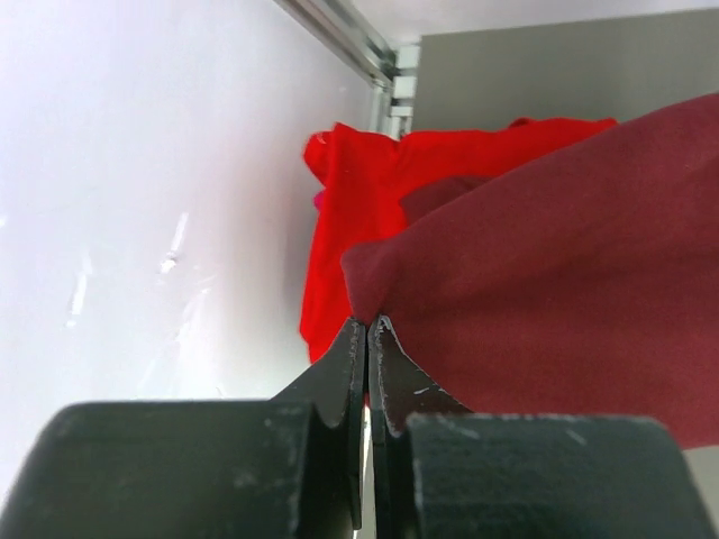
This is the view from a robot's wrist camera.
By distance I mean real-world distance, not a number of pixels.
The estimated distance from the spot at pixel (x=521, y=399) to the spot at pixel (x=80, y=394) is 9.2 in.
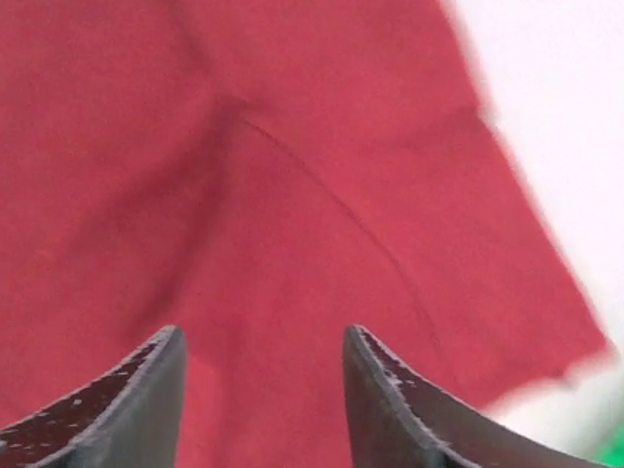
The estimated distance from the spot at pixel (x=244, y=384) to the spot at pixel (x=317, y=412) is 1.8 in.
